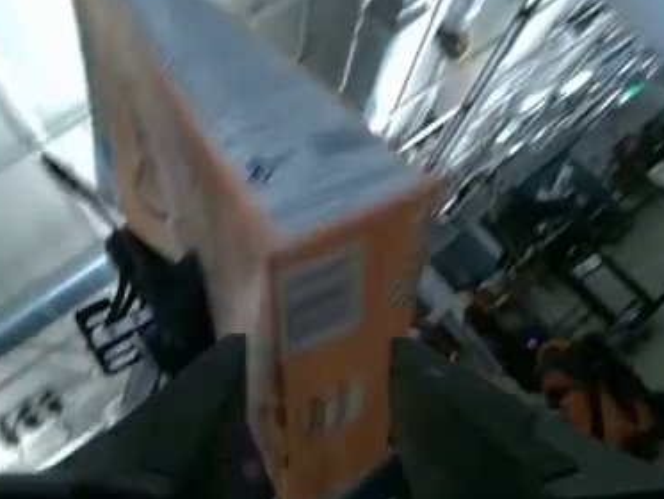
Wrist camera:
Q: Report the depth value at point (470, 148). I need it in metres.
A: From where the picture was taken, point (470, 148) is about 5.5 m away.
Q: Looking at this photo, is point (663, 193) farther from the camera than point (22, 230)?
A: Yes
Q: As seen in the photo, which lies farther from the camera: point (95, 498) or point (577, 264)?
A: Comparing how far point (95, 498) and point (577, 264) are from the camera, the farther is point (577, 264).
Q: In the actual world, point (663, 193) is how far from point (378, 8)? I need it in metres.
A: The segment joining point (663, 193) and point (378, 8) has a length of 3.2 m.
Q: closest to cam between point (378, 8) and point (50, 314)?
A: Of point (50, 314) and point (378, 8), the one nearer the lens is point (50, 314).
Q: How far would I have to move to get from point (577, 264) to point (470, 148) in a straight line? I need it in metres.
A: The segment joining point (577, 264) and point (470, 148) has a length of 1.4 m.
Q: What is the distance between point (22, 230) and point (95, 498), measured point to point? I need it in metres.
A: Point (22, 230) and point (95, 498) sit about 3.4 m from each other.
